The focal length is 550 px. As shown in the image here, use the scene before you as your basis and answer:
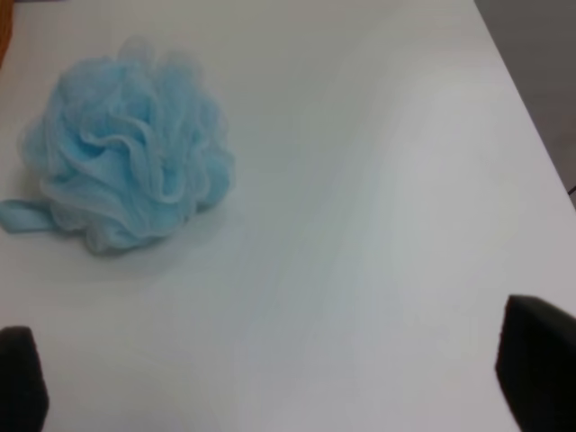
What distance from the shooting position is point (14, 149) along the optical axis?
328 mm

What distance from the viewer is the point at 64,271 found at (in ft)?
0.93

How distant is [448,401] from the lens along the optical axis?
26.0 centimetres

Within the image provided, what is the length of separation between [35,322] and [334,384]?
0.15m

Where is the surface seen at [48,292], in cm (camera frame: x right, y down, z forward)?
(-12.0, 4.0, 27.7)

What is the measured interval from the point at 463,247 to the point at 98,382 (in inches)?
8.01

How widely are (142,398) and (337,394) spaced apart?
9.0 centimetres

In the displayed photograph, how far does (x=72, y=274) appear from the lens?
28.3 centimetres

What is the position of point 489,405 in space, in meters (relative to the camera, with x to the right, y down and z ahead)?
(0.095, 0.090, 0.260)

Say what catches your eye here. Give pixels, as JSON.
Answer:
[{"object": "pouf", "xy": [130, 167]}]

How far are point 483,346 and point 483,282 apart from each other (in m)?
0.04

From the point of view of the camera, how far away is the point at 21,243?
29.2 centimetres

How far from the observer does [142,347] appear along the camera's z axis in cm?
26.5

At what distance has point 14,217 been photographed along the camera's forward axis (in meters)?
0.29

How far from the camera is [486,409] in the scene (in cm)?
25.8
